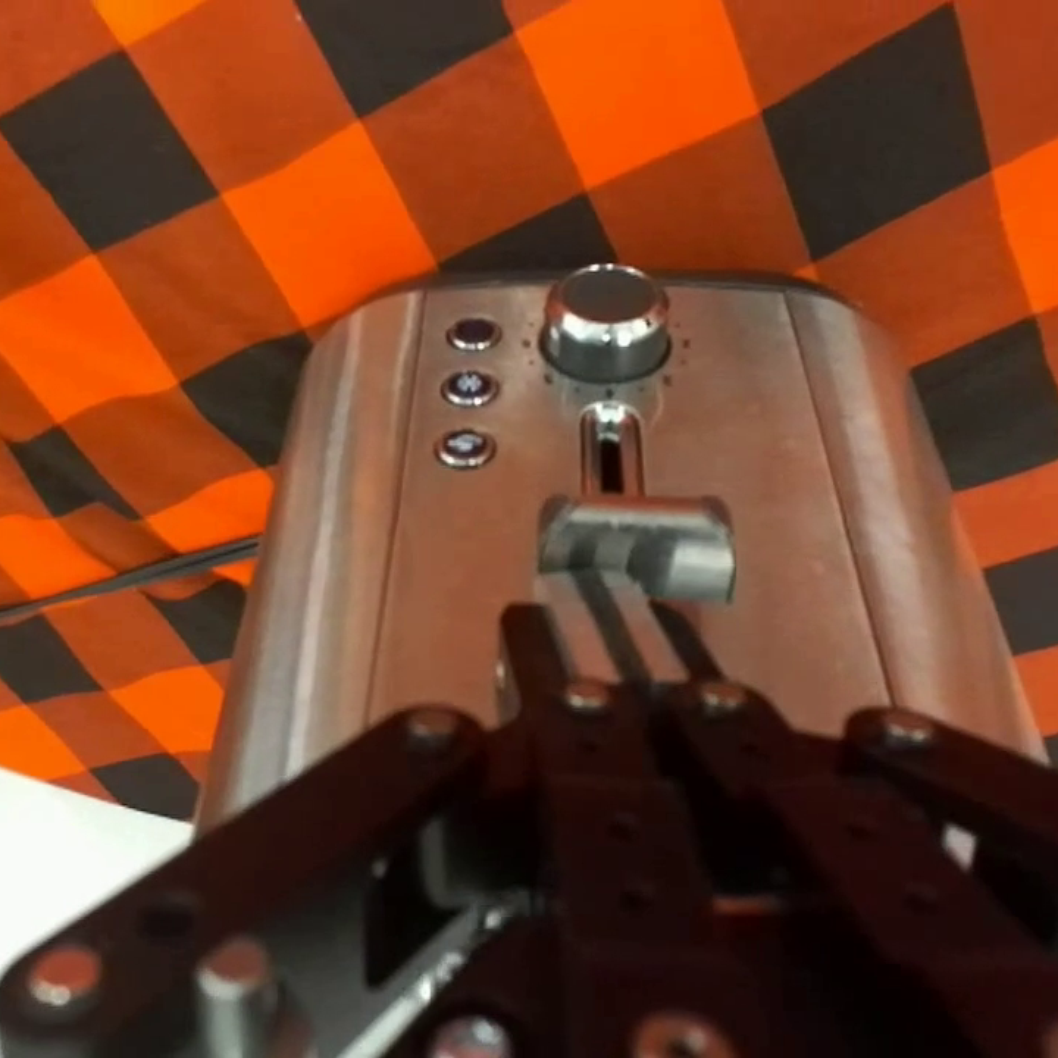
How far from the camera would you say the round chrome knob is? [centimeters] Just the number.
22
